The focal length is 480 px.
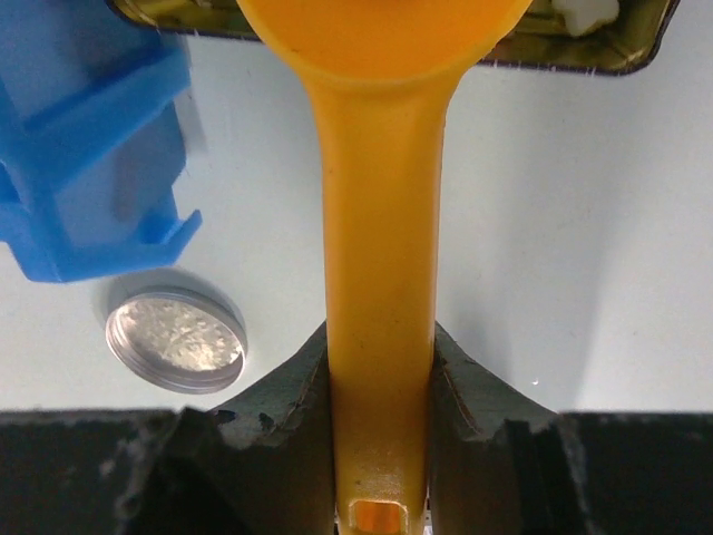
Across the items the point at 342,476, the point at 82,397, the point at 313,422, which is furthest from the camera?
the point at 82,397

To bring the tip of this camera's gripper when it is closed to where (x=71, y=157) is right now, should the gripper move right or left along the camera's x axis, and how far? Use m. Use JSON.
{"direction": "left", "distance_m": 0.088}

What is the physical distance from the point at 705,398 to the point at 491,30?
324 mm

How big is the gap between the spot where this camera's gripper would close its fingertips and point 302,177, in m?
0.11

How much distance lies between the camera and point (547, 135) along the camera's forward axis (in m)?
0.21

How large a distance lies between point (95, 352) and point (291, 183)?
201 mm

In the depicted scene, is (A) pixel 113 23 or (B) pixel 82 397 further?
(B) pixel 82 397

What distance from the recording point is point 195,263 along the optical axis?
0.909 ft

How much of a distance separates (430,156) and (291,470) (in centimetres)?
5.8

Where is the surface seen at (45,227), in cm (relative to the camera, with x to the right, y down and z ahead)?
(-8.3, -1.1, 13.1)

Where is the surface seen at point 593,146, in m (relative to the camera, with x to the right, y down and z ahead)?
(0.106, -0.054, 0.209)

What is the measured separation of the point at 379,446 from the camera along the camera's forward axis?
0.358 ft

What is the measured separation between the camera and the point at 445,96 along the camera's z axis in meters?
0.08

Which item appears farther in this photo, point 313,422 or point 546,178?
point 546,178

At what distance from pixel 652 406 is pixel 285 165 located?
28.0cm

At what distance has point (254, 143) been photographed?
22.9 centimetres

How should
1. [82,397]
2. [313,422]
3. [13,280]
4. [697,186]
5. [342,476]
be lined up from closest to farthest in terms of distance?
[313,422] → [342,476] → [697,186] → [13,280] → [82,397]

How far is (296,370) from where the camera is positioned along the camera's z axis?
10.0 centimetres

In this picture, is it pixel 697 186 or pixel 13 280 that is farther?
pixel 13 280

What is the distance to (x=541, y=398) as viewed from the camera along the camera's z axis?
1.029 feet

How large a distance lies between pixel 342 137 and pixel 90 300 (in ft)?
0.90

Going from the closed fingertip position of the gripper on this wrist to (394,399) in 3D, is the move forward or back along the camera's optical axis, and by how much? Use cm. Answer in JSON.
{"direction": "back", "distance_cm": 4.5}

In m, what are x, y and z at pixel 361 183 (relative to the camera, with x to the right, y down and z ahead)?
(0.001, -0.015, 0.088)

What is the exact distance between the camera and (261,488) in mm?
56

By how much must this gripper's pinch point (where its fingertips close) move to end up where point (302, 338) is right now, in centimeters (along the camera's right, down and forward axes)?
(-4.1, 2.6, 15.4)

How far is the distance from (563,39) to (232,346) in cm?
24.7

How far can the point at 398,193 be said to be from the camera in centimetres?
8.9
